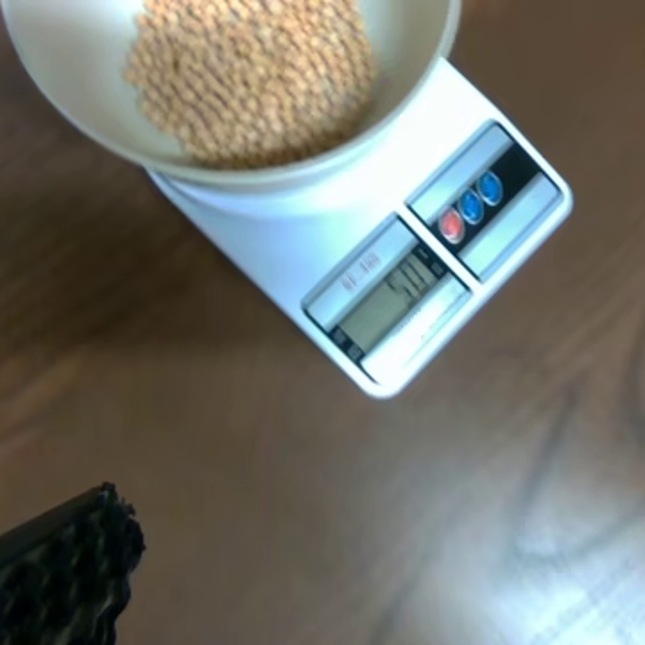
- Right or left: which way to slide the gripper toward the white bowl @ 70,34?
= left
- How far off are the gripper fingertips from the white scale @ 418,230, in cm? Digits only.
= 21.2
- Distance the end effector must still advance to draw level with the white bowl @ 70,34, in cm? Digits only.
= 19.1
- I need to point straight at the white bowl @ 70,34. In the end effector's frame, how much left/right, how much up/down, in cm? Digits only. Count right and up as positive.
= (-13.6, 7.4)
